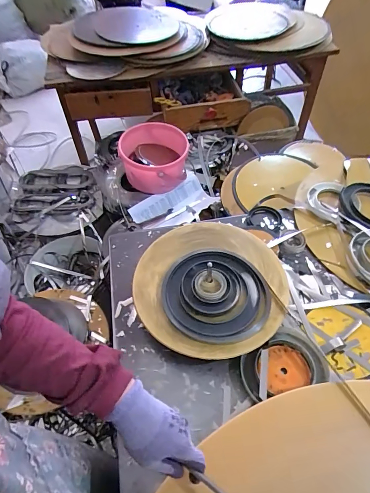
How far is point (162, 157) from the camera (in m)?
0.994
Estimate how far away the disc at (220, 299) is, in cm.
62.2
